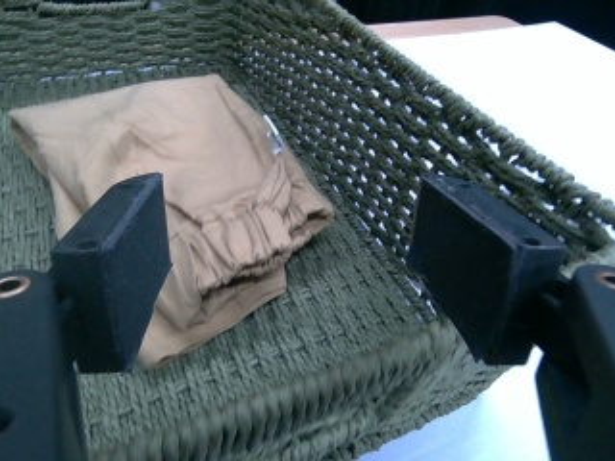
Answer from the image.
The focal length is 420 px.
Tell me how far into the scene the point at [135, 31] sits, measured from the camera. Roughly 36.0 cm
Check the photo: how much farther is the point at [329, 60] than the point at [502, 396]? Roughly 4.8 cm
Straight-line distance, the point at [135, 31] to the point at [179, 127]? Roughly 13.8 cm
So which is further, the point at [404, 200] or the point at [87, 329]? The point at [404, 200]
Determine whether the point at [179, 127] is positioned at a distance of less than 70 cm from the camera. Yes
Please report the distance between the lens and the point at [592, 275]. Roughly 7.9 cm
